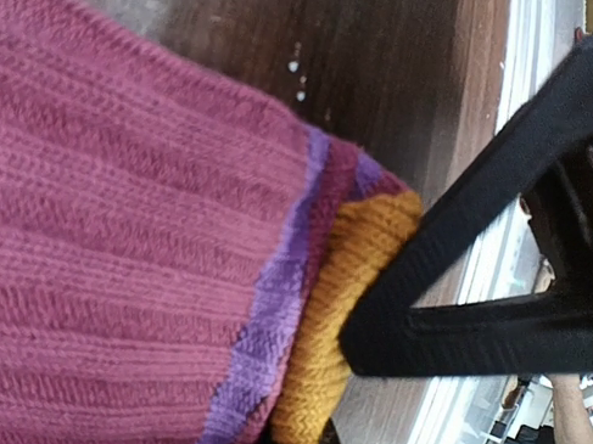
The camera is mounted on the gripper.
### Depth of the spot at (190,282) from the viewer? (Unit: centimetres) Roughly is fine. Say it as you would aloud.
Six centimetres

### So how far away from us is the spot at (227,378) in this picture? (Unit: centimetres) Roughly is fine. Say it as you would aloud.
Seven centimetres

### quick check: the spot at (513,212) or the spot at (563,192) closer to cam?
The spot at (563,192)

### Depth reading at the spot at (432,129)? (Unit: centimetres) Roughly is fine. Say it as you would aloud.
Thirteen centimetres

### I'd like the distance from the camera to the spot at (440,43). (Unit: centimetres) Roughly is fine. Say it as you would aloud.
Twelve centimetres

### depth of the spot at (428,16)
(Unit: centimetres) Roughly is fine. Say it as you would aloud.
Eleven centimetres

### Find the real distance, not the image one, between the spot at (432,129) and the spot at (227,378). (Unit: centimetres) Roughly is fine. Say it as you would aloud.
Ten centimetres

